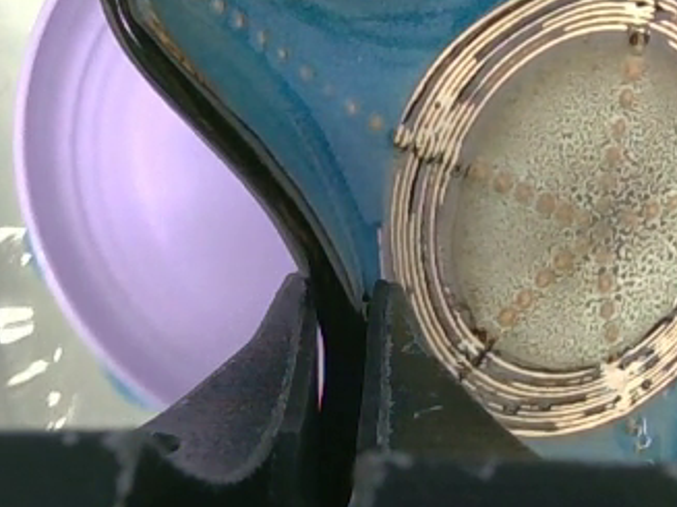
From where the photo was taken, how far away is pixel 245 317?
26.0 cm

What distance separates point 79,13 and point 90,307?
0.277ft

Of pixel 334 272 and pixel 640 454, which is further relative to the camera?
pixel 640 454

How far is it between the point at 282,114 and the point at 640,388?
0.114m

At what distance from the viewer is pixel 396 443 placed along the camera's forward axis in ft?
0.254

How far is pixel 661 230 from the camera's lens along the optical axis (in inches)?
7.04

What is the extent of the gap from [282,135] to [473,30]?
0.046 meters

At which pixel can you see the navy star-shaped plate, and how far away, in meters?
(601, 176), 0.169 meters

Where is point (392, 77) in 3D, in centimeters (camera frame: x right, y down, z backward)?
(1.0, -3.1, -14.1)

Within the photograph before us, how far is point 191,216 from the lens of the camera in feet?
0.846

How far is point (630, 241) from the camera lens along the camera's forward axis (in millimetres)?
177

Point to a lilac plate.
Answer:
(145, 218)

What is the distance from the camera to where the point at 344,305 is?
0.124 metres

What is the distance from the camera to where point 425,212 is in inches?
6.09

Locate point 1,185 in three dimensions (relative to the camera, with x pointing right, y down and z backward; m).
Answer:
(-0.127, -0.026, -0.312)

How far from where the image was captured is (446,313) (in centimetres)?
16.3

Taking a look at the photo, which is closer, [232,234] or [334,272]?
[334,272]
